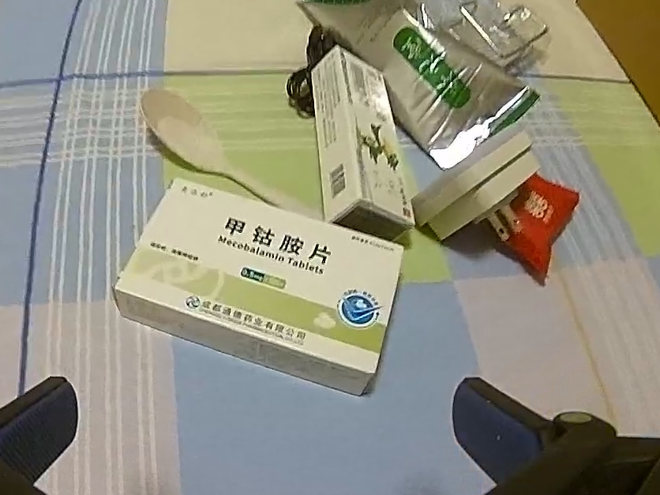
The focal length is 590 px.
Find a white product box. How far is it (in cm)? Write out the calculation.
Position in the image: (244, 277)
Endpoints: (137, 244), (388, 323)
Span in the image = √((388 − 137)² + (323 − 244)²) = 263 px
Actual span ≈ 12.0 cm
Depth = focal length × actual span ÷ span in the image = 590 × 12.0 ÷ 263 = 26.9 cm
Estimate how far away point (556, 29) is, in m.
0.461
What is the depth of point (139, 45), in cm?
39.4
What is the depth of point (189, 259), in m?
0.269
